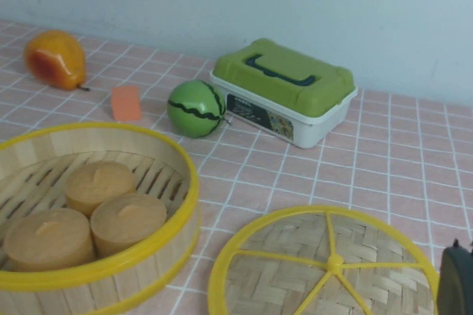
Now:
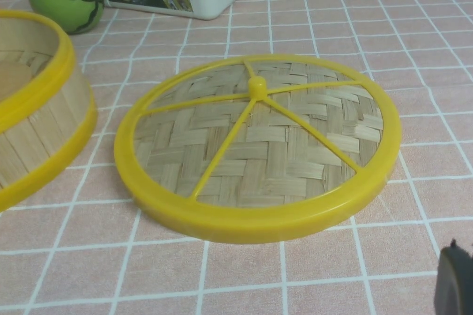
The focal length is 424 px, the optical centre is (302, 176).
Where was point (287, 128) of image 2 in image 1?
[351, 310]
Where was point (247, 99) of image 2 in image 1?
[324, 269]
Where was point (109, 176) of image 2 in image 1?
[198, 304]
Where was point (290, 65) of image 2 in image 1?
[364, 230]
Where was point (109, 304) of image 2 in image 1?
out of view
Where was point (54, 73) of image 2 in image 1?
[181, 216]
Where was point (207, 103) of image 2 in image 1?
[290, 261]
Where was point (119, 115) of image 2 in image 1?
[215, 239]
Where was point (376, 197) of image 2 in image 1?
out of view
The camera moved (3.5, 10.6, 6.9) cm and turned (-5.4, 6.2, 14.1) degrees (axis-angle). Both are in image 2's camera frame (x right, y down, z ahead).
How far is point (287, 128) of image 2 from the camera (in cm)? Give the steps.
Match in image 1: (351, 310)
Lens distortion: small
Corrected for the turn = (351, 310) rotated by (5.4, -6.2, -14.1) degrees = (330, 257)
Disparity in y = 257 − 128 = 129 px
Pixels from centre = 257 − 176 = 81 px
Depth = (focal length × move down − pixels from centre × move ahead) / disparity = (424 × 10.6 − 81 × 6.9) / 129 = (4494.4 − 558.9) / 129 = 3935.5 / 129 = 30.5 cm
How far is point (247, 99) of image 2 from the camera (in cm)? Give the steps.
Match in image 1: (324, 269)
Lens distortion: small
Corrected for the turn = (324, 269) rotated by (5.4, -6.2, -14.1) degrees = (295, 226)
Disparity in y = 226 − 99 = 127 px
Pixels from centre = 226 − 176 = 50 px
Depth = (focal length × move down − pixels from centre × move ahead) / disparity = (424 × 10.6 − 50 × 6.9) / 127 = (4494.4 − 345) / 127 = 4149.4 / 127 = 32.7 cm
